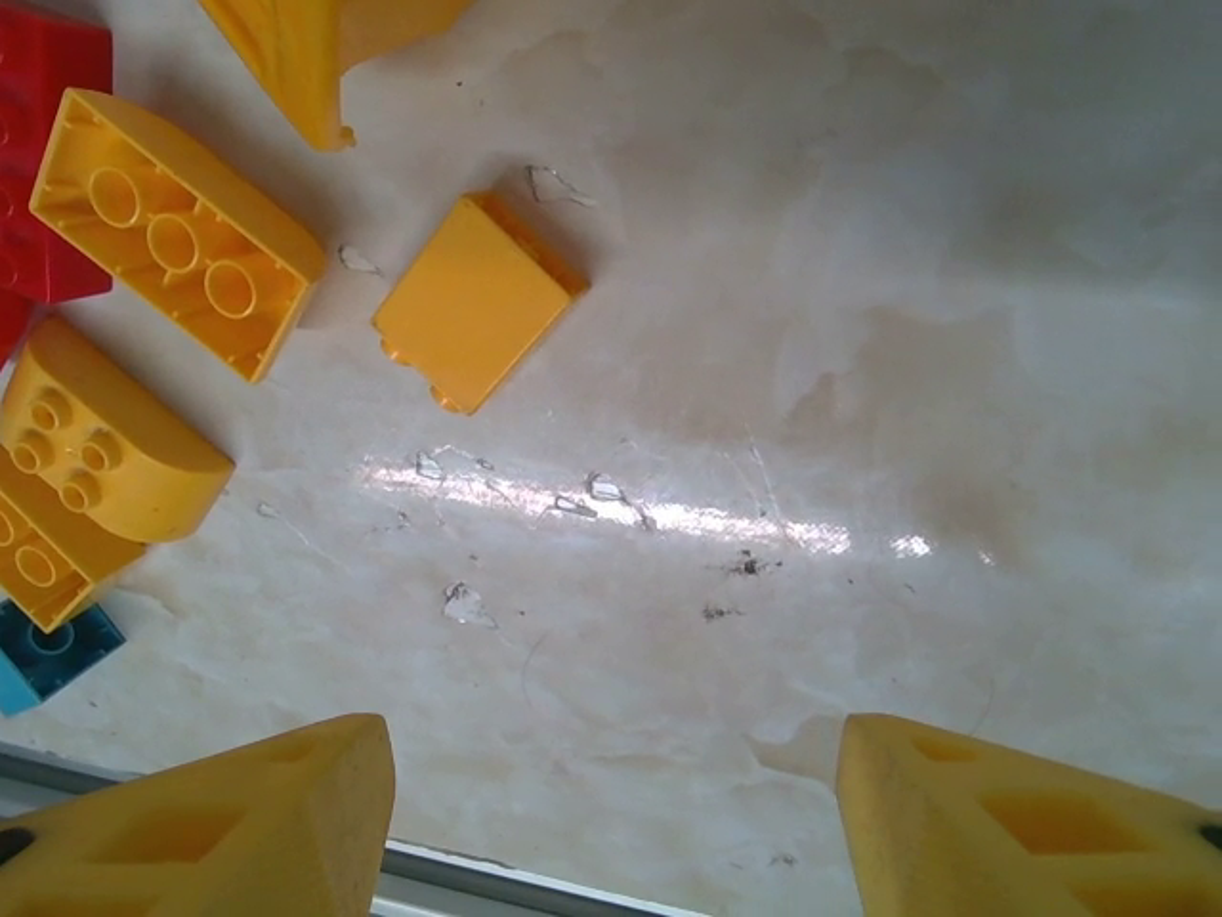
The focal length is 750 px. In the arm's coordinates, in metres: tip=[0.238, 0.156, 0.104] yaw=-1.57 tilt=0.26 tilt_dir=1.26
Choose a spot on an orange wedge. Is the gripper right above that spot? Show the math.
Orange wedge: at (478, 300)
Where the gripper would land: (711, 470)
Error right in the picture ≈ -0.050 m
Error up in the picture ≈ 0.042 m
Picture right, in the arm's axes = (cos(yaw), sin(yaw)) = (cos(-1.57), sin(-1.57)) = (0.001, -1.000)
Picture up, in the arm's axes = (-sin(yaw), cos(yaw)) = (1.000, 0.001)
Move = error right · picture right + error up · picture up = -0.050 · (0.001, -1.000) + 0.042 · (1.000, 0.001) = (0.042, 0.050) m
New position = tip + move = (0.238, 0.156) + (0.042, 0.050) = (0.280, 0.206) m
Length of the move = √(0.042² + 0.050²) = 0.065 m
Lined up (within 0.02 m)? 0.065 ≥ 0.02, so no
